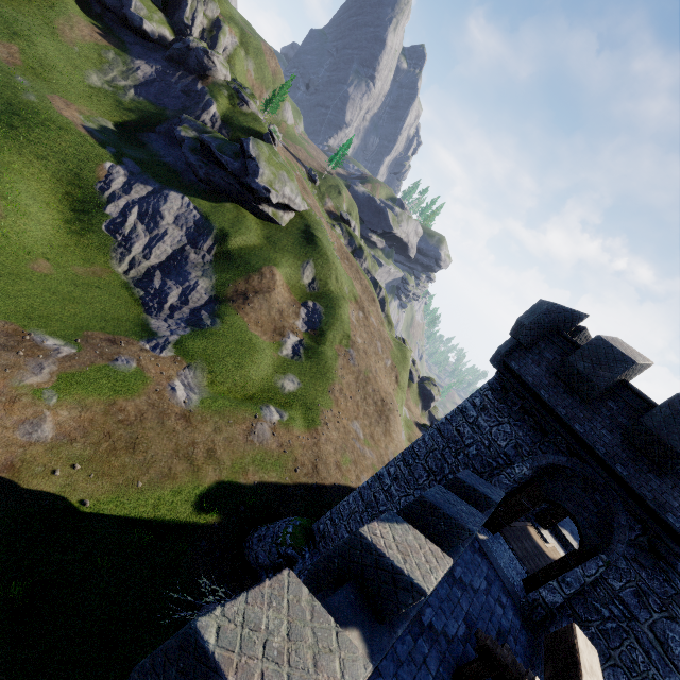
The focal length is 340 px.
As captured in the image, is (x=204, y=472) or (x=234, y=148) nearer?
(x=204, y=472)

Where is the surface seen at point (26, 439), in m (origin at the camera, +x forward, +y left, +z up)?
(14.91, 13.76, -4.36)

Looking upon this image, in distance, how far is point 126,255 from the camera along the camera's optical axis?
111 ft

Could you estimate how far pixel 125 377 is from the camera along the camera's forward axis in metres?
20.9

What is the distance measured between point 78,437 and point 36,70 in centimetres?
4426

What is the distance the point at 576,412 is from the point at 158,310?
31.8 meters

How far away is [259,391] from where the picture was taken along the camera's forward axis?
2878 centimetres

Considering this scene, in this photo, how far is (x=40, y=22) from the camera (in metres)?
40.0

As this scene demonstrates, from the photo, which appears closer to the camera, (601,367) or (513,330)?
(601,367)

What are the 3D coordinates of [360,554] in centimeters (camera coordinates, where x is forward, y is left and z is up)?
(546, -33, -344)

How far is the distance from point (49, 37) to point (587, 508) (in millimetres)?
65597

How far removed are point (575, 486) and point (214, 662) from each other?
13.1m

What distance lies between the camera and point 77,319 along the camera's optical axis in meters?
24.7

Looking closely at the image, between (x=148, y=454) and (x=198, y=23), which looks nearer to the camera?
(x=148, y=454)

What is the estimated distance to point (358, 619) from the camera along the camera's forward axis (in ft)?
16.1

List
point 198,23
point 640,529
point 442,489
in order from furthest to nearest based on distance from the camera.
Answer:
point 198,23, point 640,529, point 442,489

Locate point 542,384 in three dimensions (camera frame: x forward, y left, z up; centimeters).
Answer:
(1218, -725, -158)

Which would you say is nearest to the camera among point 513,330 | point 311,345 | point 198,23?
point 513,330

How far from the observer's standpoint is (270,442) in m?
23.9

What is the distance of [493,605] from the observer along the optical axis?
961 cm

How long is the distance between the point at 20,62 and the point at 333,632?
56.7 m

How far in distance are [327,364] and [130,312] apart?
1870 cm

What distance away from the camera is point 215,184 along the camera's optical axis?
41812mm
